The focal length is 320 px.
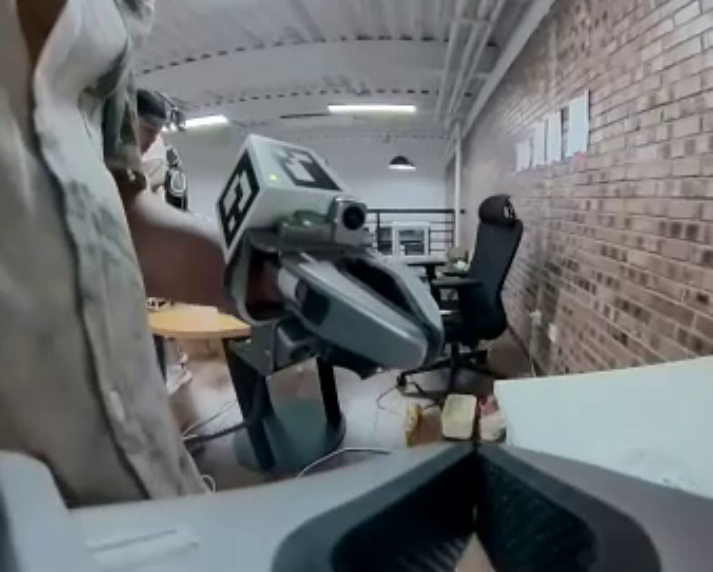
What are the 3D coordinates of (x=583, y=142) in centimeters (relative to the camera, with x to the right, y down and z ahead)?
(96.3, -67.5, 109.8)

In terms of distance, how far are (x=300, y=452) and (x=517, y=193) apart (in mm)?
2196

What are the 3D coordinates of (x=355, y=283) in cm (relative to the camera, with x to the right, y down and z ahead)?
(-0.1, -0.1, 19.3)

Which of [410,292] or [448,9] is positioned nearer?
[410,292]

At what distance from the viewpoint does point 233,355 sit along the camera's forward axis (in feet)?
4.09

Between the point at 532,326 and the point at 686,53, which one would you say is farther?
the point at 532,326

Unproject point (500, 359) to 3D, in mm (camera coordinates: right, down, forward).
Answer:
(952, 514, 1960)

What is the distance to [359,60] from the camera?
344.8 centimetres

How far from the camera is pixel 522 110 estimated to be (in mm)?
1966

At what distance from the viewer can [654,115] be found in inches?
24.03

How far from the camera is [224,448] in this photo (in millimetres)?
1505

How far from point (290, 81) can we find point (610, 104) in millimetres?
4127

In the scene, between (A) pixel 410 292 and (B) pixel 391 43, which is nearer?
(A) pixel 410 292

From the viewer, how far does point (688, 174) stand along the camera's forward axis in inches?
19.60

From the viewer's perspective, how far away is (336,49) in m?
3.44

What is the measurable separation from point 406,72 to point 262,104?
2.30 metres

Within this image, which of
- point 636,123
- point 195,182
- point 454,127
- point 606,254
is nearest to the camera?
point 636,123

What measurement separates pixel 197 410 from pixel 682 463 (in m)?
2.15

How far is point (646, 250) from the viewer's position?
0.70 metres

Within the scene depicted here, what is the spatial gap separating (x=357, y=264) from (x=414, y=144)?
15.769 feet

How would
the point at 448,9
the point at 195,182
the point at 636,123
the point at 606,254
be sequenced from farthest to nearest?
the point at 195,182, the point at 448,9, the point at 606,254, the point at 636,123

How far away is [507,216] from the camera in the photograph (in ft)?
4.82

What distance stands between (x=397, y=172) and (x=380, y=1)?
8.001ft
